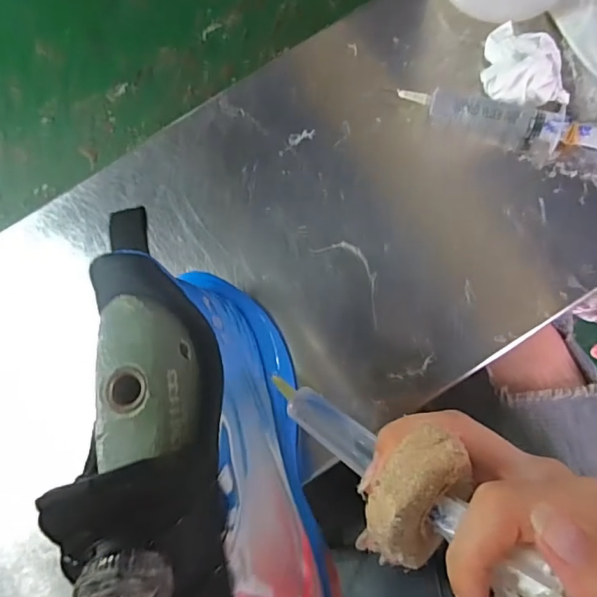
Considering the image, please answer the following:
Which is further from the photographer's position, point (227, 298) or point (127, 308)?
point (227, 298)

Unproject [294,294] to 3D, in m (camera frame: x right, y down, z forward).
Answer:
(-0.002, -0.003, 0.304)

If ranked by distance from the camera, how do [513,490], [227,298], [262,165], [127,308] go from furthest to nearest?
[262,165], [227,298], [127,308], [513,490]

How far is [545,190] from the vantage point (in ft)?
0.948

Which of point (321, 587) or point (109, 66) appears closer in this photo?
point (321, 587)

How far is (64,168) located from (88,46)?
0.100 metres

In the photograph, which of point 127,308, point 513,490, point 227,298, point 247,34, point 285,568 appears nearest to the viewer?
point 513,490

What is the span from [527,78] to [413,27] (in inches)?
3.39

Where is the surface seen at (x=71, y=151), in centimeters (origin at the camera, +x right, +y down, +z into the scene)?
(-16.4, -10.8, 37.7)

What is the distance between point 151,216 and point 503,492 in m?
0.257

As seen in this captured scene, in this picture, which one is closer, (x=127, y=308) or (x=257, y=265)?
(x=127, y=308)

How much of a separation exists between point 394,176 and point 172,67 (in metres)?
0.192

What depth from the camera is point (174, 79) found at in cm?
37.2

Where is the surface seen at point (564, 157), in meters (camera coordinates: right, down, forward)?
(0.161, -0.085, 0.290)

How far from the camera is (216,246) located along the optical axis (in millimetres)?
316

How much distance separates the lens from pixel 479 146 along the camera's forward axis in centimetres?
30.0

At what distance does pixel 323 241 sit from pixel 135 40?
22.6 centimetres

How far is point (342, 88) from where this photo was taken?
1.049 ft

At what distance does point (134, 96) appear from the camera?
0.376m

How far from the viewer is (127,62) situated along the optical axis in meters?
0.381

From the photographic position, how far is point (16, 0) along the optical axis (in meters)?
0.410

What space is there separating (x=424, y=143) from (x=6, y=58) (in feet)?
1.076

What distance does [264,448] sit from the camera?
0.765 ft
